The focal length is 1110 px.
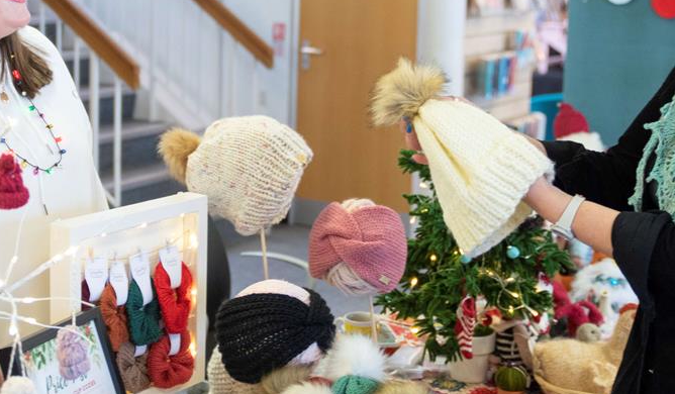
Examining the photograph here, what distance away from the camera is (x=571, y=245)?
2.76 metres

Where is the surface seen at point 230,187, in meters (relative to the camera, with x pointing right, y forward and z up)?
(-0.17, 1.77, 0.02)

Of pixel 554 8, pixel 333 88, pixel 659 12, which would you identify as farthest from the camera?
pixel 554 8

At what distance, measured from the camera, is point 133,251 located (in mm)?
1610

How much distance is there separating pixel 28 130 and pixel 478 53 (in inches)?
210

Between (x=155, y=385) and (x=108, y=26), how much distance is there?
5486mm

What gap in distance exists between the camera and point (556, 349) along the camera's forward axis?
1.98m

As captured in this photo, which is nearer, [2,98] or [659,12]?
[2,98]

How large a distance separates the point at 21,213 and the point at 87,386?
30cm

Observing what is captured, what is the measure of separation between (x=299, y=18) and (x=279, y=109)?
54cm

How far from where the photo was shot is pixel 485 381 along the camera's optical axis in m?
2.13

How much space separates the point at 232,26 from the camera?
6.26 meters

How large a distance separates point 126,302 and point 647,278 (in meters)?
0.72

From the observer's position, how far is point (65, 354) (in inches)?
50.4

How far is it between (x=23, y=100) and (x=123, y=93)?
5154 mm

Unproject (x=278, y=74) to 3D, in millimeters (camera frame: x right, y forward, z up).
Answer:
(-348, 6512, 723)

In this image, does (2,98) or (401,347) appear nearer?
(2,98)

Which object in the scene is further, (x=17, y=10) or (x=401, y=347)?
(x=401, y=347)

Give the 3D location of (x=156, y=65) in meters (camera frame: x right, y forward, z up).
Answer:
(-1.11, 6.74, 0.81)

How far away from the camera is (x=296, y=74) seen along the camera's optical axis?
6480mm

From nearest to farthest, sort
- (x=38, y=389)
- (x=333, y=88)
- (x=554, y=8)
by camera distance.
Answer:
(x=38, y=389), (x=333, y=88), (x=554, y=8)

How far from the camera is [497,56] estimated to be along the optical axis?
6.99 meters

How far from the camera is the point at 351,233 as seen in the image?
1.87m
